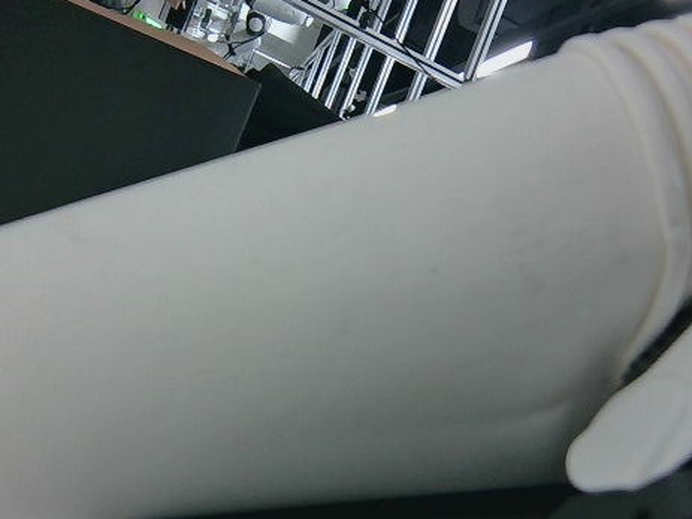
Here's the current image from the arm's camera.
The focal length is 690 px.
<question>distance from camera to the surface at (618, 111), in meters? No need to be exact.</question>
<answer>0.11 m</answer>
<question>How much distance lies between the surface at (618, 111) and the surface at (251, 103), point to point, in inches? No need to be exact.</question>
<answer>17 in</answer>
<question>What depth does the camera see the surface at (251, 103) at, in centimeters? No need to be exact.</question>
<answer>52 cm</answer>
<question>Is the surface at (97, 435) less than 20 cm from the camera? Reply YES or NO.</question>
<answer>YES</answer>
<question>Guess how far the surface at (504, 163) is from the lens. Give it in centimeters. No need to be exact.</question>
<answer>11 cm</answer>
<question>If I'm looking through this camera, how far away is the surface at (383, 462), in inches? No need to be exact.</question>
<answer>4 in</answer>
